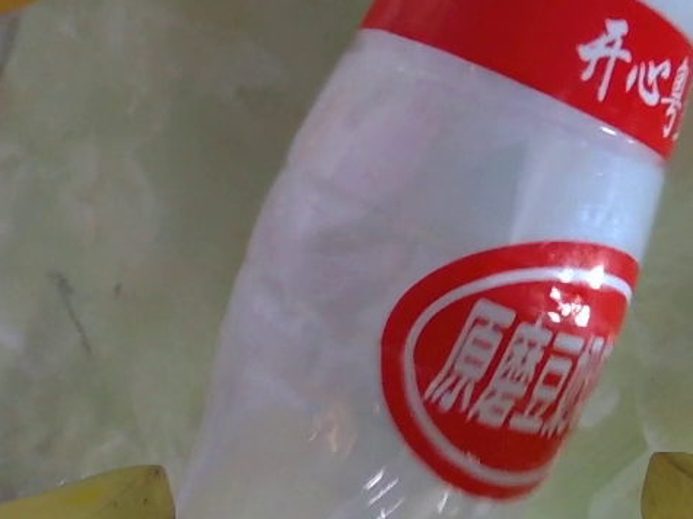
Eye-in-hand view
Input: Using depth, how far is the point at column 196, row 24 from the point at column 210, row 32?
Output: About 5 millimeters.
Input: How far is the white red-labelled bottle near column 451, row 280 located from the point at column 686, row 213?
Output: About 55 millimeters.
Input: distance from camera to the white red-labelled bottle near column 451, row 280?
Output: About 66 millimeters.
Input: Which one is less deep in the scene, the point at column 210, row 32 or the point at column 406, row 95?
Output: The point at column 406, row 95.
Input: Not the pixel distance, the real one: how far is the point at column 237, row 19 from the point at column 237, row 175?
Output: About 36 millimeters.
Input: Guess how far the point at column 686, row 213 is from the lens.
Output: About 93 millimeters.
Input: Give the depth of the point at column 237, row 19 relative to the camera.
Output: About 133 millimeters.
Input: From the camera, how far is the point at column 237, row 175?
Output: About 140 millimeters.
